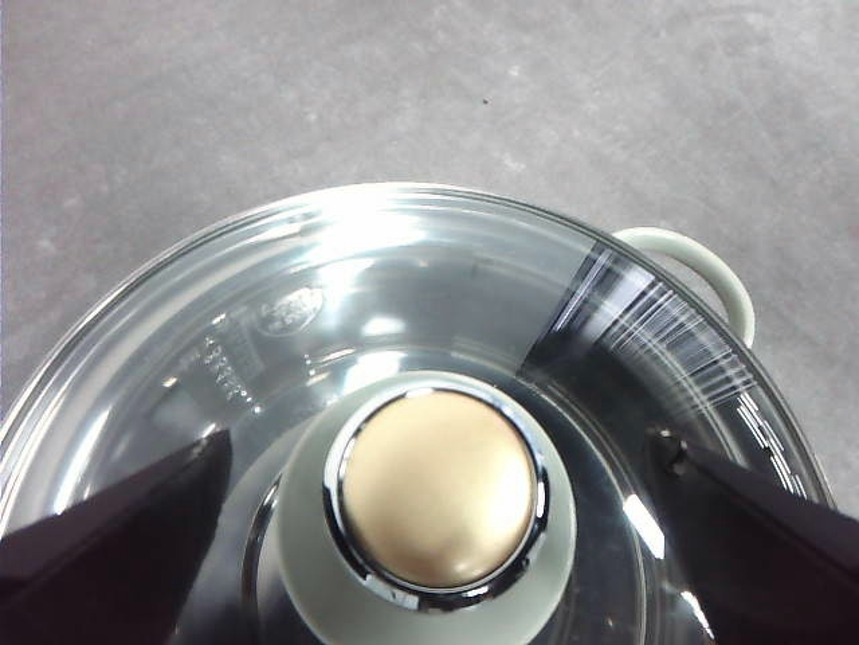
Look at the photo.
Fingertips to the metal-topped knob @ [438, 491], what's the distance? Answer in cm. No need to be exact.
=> 1
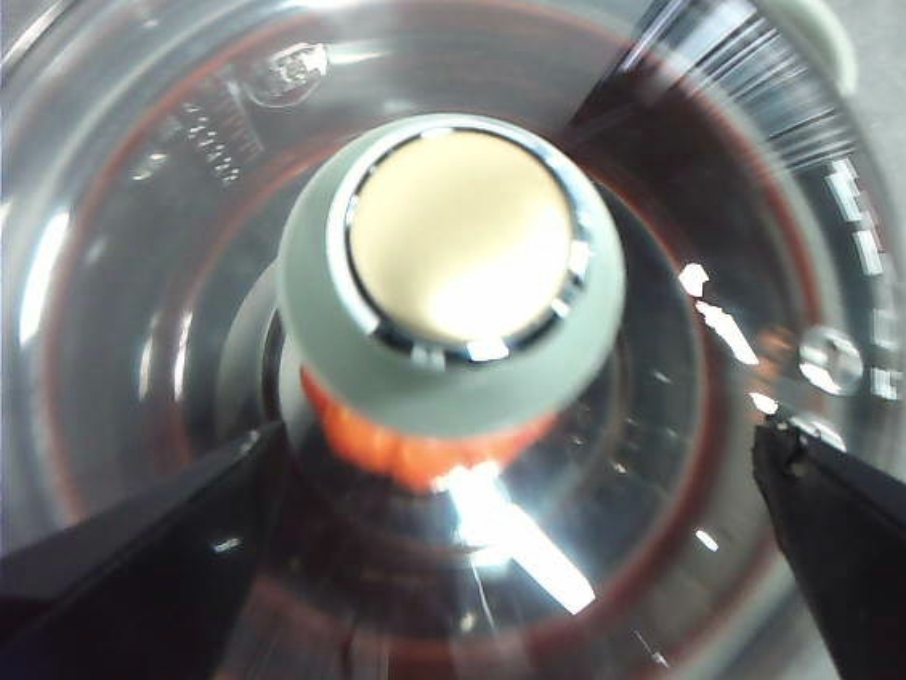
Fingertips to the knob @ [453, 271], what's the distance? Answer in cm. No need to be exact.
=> 3
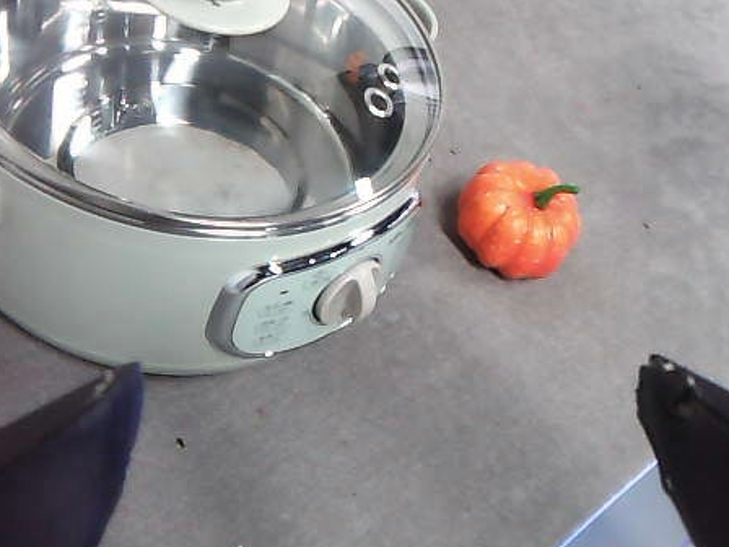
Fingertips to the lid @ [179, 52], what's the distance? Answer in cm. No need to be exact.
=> 37
